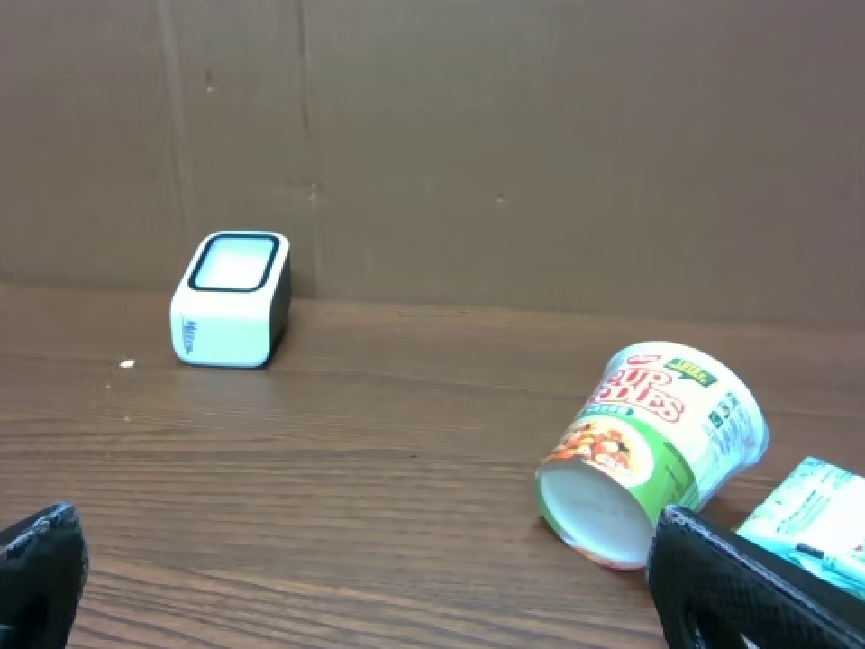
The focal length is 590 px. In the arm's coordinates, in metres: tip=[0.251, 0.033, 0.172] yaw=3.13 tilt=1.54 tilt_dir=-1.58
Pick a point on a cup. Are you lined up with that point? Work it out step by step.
Cup: at (667, 431)
Where the gripper would land if it went straight down: below the picture
Gap right in the picture ≈ 0.154 m
Gap up in the picture ≈ 0.175 m
Picture right, in the arm's axes = (cos(yaw), sin(yaw)) = (cos(3.13), sin(3.13)) = (-1.000, 0.012)
Picture up, in the arm's axes = (-sin(yaw), cos(yaw)) = (-0.012, -1.000)
Move = gap right × picture right + gap up × picture up = 0.154 × (-1.000, 0.012) + 0.175 × (-0.012, -1.000) = (-0.156, -0.173) m
Goal = tip + move = (0.251, 0.033) + (-0.156, -0.173) = (0.095, -0.140) m
Distance to move = √((-0.156)² + (-0.173)²) = 0.233 m
Lined up (within 0.02 m)? 0.233 ≥ 0.02, so no
